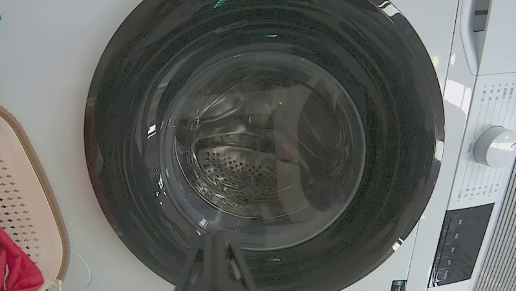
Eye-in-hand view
- Do you know how wide the white knob at column 495, row 148 is? I need it in centimetres. Leave out the unit.
= 5.0
- The white knob at column 495, row 148 — depth? I need it in centimetres. Leave out the unit.
= 38.1
- What depth would a depth sensor at the camera report for the washing machine at column 277, row 101? I need it in centimetres. Leave out the unit.
= 41.6
- If I drew a straight line from the white knob at column 495, row 148 to the washing machine at column 277, row 101, how long would it be? I need it in centimetres. Leave out the unit.
= 27.9
